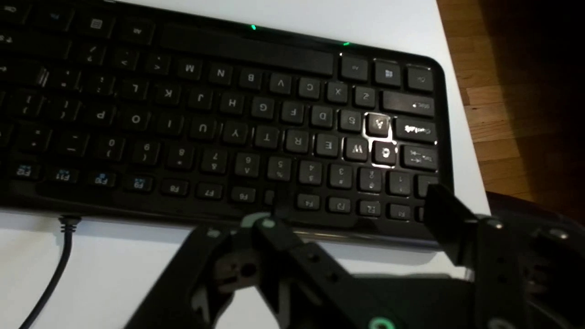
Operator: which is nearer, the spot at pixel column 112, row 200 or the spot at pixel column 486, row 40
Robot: The spot at pixel column 112, row 200 is the nearer one.
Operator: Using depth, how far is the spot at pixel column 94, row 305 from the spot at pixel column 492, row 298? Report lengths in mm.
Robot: Approximately 196 millimetres.
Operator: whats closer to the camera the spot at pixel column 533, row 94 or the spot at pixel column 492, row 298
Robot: The spot at pixel column 492, row 298 is closer to the camera.
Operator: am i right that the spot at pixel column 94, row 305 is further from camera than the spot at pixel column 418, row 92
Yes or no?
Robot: No
